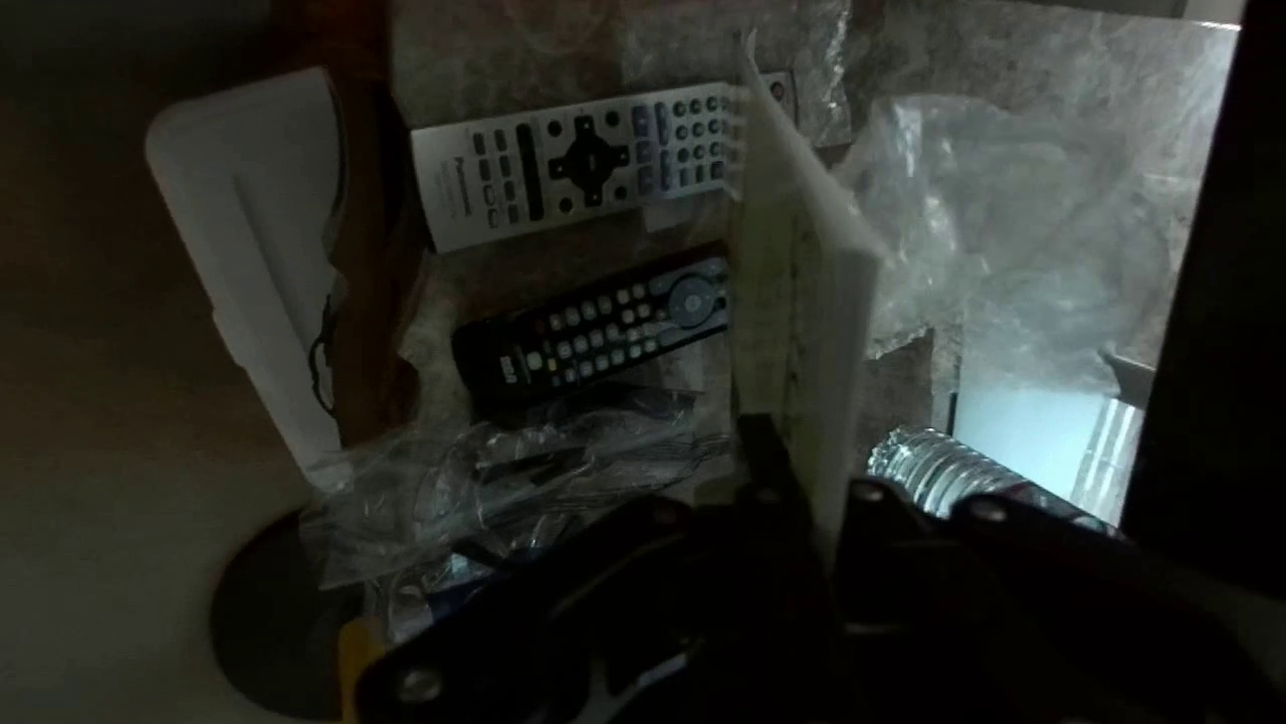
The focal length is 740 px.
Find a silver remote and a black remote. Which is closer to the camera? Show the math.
Silver remote: at (583, 170), depth ≈ 32.0 cm
Black remote: at (603, 321), depth ≈ 35.5 cm
Depths: 32.0 < 35.5
Closer to the camera: silver remote
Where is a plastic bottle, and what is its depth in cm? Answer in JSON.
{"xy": [963, 472], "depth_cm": 47.1}
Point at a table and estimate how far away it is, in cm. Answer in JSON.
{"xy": [492, 59], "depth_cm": 30.7}
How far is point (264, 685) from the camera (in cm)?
97.7
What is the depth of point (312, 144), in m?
0.65
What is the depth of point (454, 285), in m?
0.34
